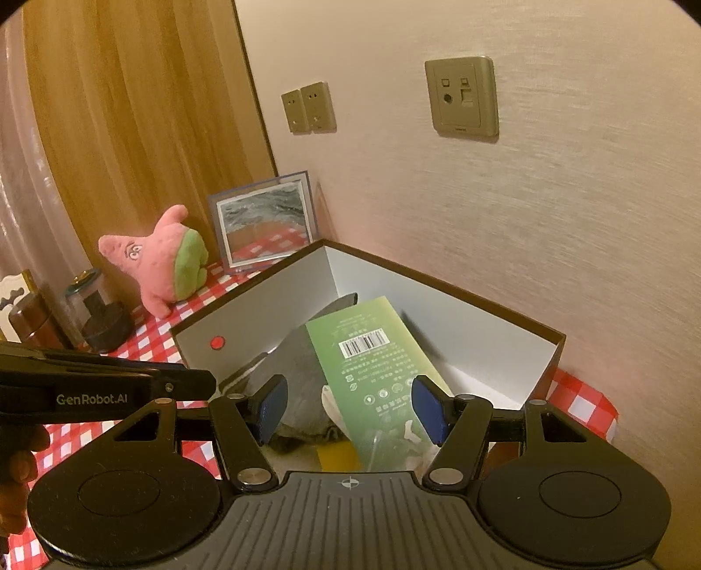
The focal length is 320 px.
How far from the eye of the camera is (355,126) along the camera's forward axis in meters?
0.45

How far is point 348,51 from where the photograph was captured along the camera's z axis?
0.37 meters

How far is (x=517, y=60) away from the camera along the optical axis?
8.13 inches

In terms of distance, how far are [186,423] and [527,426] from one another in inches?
3.71

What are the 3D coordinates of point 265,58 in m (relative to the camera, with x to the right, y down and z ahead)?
(-0.176, -0.514, 0.539)

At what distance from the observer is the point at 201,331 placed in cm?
38.7

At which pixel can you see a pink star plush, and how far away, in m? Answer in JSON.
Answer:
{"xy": [162, 263], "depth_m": 0.572}

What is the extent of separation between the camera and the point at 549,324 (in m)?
0.33

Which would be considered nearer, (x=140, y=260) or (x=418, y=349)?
(x=418, y=349)

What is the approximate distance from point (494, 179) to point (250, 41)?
64.5cm

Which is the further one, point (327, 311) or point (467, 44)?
point (327, 311)

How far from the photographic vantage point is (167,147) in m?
0.59

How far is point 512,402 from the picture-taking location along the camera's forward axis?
0.31 meters

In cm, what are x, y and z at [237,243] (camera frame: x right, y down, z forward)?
(-23.5, -12.3, 65.6)

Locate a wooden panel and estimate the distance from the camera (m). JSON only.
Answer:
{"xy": [132, 132], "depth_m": 0.523}

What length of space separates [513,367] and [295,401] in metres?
0.22

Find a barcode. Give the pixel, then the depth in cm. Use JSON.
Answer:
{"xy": [364, 343], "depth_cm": 32.5}

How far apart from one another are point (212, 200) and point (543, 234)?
61.1cm

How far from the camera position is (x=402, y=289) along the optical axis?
1.225 feet

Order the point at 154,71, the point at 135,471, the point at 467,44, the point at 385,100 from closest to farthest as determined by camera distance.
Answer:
1. the point at 135,471
2. the point at 467,44
3. the point at 385,100
4. the point at 154,71
